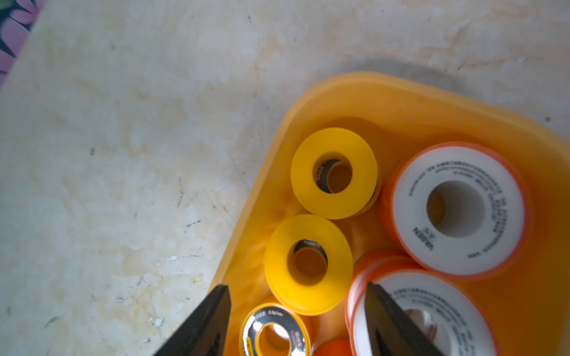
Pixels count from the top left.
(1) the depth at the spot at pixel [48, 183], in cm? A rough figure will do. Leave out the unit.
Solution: 26
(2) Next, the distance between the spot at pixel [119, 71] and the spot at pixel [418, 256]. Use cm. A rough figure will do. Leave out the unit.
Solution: 35
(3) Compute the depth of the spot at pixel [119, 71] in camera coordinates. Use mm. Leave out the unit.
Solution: 261
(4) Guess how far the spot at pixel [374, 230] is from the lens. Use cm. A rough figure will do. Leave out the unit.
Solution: 17
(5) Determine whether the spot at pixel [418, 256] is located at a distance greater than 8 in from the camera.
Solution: no
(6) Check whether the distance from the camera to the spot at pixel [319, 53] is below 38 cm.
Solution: yes
